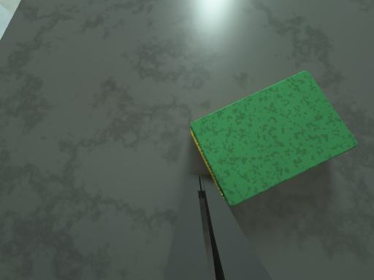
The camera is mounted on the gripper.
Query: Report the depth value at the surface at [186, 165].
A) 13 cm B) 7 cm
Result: A
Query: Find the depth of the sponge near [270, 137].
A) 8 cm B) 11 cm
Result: B
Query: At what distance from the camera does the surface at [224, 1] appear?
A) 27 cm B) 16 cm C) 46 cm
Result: B
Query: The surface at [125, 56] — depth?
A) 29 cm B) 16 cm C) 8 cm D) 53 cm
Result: B
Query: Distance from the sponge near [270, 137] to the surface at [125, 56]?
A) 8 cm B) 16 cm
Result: B
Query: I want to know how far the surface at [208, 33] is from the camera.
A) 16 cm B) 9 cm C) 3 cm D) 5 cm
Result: A
